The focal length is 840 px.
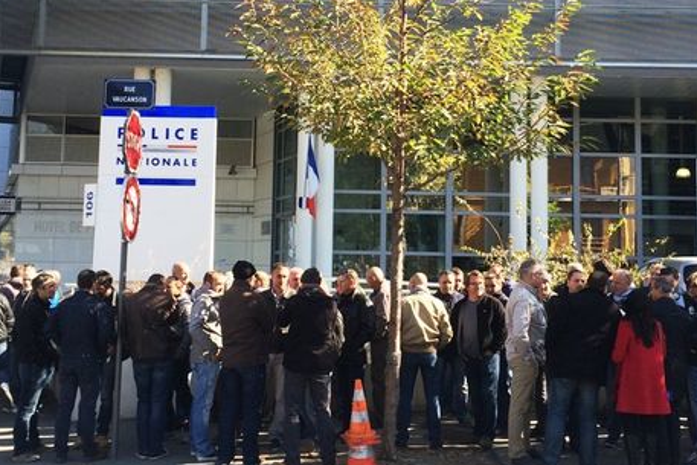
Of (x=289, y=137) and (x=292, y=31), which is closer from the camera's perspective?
(x=292, y=31)

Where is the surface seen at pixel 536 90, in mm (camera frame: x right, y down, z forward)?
(1971, -1489, 8826)

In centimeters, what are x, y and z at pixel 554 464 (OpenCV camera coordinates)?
(189, 212, 765)

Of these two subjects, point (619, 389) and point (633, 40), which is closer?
point (619, 389)

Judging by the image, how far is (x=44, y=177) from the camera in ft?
81.5

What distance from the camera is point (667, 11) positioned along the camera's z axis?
64.9 feet

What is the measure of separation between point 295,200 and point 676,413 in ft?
51.7

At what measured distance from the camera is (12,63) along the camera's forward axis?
2275 cm

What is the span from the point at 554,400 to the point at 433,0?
428 cm

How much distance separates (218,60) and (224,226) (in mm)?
6856

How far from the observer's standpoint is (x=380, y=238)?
21588 millimetres

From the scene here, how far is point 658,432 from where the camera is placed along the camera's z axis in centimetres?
755

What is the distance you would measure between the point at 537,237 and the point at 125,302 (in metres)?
13.5

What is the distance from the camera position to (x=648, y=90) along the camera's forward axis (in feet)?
70.1

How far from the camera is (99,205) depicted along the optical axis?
37.3ft

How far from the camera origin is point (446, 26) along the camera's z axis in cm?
959

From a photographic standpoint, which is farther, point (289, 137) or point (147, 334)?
point (289, 137)

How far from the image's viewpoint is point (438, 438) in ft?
29.2

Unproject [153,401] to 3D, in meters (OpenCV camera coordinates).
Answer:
(-1.94, 1.68, 8.34)

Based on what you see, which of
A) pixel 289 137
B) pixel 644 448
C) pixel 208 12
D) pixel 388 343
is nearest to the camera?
pixel 644 448

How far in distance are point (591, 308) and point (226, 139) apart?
19.1 m

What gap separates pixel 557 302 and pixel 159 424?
4065 millimetres

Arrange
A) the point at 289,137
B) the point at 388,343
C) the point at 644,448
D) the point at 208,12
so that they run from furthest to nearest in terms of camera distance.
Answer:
the point at 289,137
the point at 208,12
the point at 388,343
the point at 644,448
